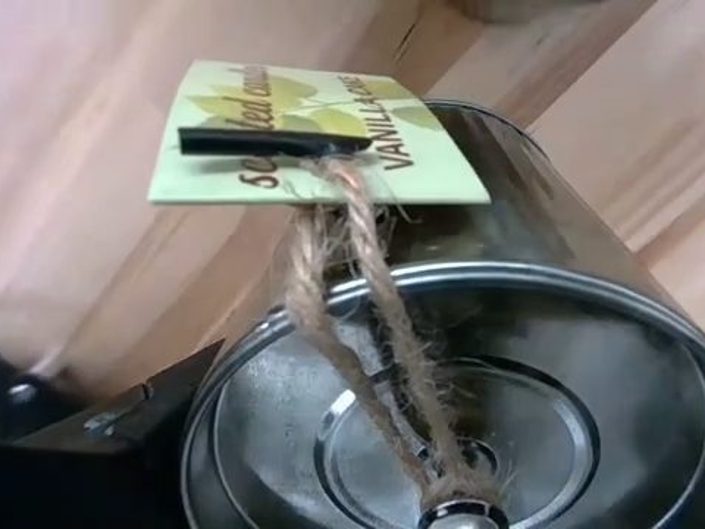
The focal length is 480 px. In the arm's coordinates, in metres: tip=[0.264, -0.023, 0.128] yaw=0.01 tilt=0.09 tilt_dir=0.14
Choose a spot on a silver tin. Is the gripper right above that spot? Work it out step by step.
Silver tin: pixel (508, 366)
Spot straight below the gripper: (436, 352)
Gap right in the image ≈ 0.006 m
Gap up in the image ≈ 0.014 m (as if seen from straight overhead; perspective puts the point's pixel below the landing spot)
Image right, in the arm's axes = (cos(yaw), sin(yaw)) = (cos(0.01), sin(0.01)) = (1.000, 0.010)
Image up, in the arm's axes = (-sin(yaw), cos(yaw)) = (-0.010, 1.000)
Move = gap right × image right + gap up × image up = 0.006 × (1.000, 0.010) + 0.014 × (-0.010, 1.000) = (0.006, 0.014) m
Goal = tip + move = (0.264, -0.023) + (0.006, 0.014) = (0.270, -0.009) m
Length of the move = √(0.006² + 0.014²) = 0.015 m
Lined up (within 0.02 m)? 0.015 < 0.02, so yes
